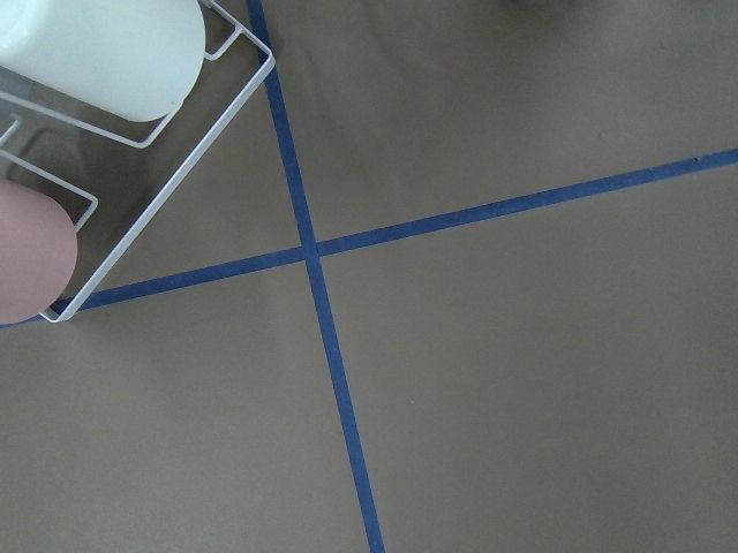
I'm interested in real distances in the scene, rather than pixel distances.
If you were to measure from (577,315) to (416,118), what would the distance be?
0.17 metres

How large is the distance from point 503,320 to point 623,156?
0.452 feet

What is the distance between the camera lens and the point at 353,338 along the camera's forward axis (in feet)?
1.21

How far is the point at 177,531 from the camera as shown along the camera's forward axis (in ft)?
1.23

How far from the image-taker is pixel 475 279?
367mm

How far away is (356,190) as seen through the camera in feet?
1.20

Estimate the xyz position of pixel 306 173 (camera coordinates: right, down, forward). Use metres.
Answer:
(-0.043, -0.072, 0.365)

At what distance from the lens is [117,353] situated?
1.217ft

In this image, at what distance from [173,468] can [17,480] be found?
11.1 centimetres

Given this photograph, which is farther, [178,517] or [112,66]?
[178,517]

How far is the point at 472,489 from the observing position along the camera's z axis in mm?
374

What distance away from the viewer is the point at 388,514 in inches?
14.77

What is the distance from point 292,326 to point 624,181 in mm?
247

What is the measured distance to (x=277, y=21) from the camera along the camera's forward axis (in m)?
0.36

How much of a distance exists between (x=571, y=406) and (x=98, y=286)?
1.103 feet

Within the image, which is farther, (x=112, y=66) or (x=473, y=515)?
(x=473, y=515)

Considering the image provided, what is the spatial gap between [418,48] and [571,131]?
0.386 ft

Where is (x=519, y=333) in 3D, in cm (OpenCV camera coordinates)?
(10.3, 3.7, 36.9)

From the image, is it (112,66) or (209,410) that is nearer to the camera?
(112,66)

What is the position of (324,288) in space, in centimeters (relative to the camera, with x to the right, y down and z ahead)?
(-3.1, 0.6, 36.8)

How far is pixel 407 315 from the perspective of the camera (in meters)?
0.37
